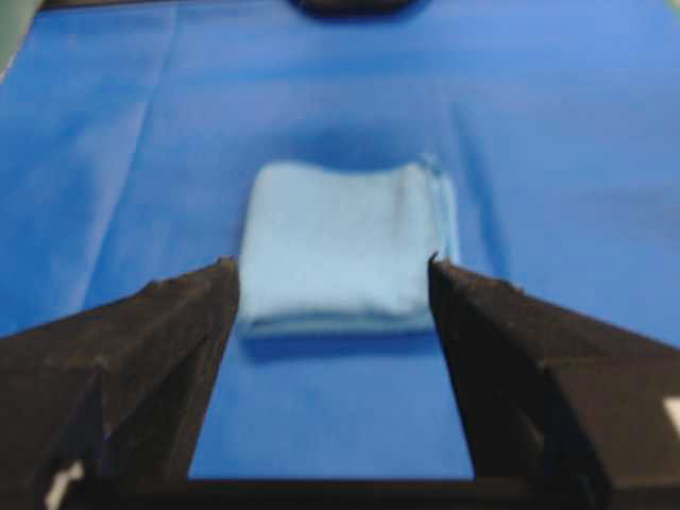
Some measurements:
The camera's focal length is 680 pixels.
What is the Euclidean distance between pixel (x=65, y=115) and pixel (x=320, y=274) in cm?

About 33.4 centimeters

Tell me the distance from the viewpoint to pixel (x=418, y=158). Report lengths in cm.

About 53.2 centimeters

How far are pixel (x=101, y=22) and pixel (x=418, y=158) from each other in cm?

About 42.4 centimeters

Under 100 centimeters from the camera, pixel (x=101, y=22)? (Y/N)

Y

